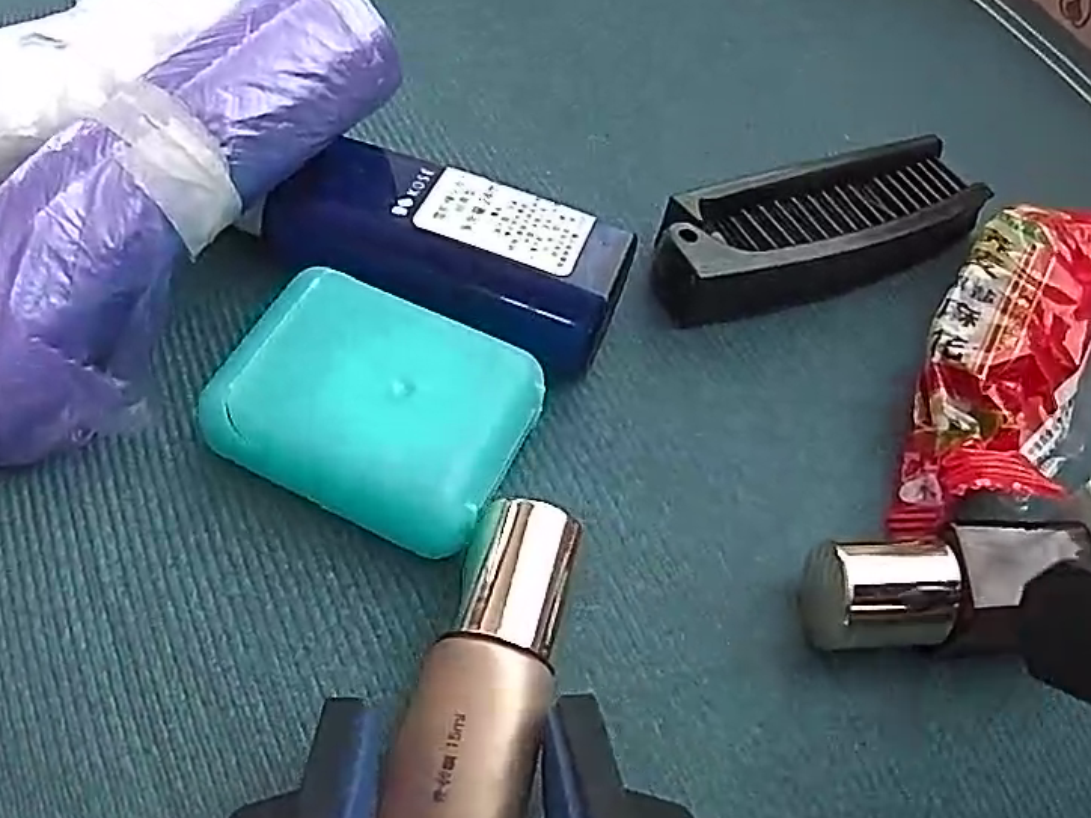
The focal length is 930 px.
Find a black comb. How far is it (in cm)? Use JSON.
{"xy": [811, 228], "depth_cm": 18.5}
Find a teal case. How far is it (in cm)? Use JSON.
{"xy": [374, 412], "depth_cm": 14.8}
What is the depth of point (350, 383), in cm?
15.0
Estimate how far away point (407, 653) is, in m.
0.144
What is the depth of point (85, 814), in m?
0.126
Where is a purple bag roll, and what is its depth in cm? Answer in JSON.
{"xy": [116, 207], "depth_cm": 13.6}
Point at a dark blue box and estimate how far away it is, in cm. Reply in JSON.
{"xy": [464, 244], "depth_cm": 16.0}
